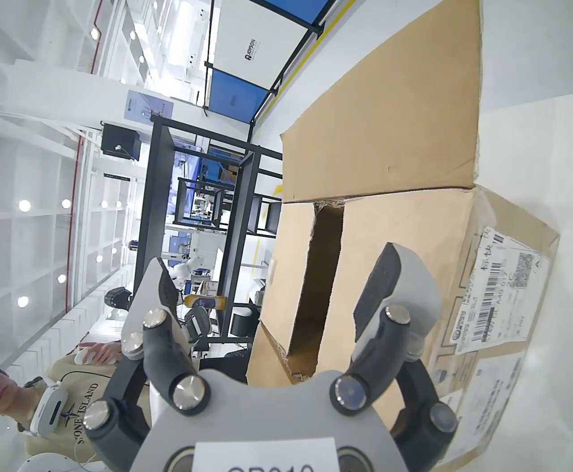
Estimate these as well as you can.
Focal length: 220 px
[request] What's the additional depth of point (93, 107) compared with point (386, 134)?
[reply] 274.3 cm.
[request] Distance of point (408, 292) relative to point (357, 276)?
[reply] 11.1 cm.
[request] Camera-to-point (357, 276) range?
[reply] 18.8 cm.
